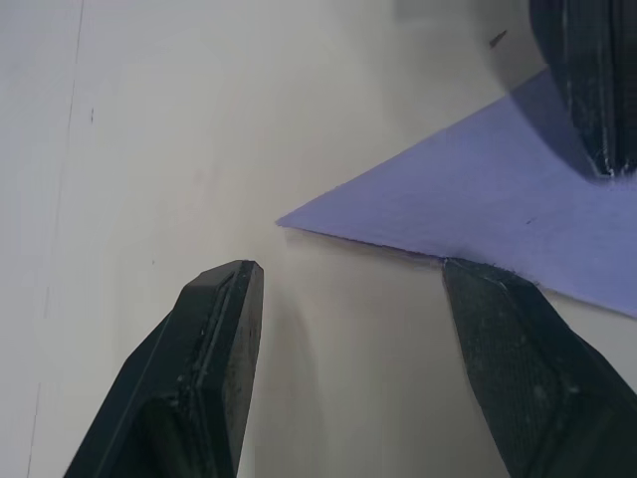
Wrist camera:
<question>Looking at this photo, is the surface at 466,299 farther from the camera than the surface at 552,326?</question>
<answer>Yep.</answer>
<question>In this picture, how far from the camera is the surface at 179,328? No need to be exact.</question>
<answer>Depth: 64 millimetres.</answer>
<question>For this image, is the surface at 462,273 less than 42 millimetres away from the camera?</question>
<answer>Nope.</answer>
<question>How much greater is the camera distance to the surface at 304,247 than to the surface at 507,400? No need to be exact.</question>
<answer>My estimate is 70 millimetres.</answer>
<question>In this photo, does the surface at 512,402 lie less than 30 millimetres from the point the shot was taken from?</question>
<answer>Nope.</answer>
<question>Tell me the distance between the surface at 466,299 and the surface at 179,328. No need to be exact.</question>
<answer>The distance is about 60 millimetres.</answer>
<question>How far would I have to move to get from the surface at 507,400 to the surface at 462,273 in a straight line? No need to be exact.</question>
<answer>Roughly 29 millimetres.</answer>
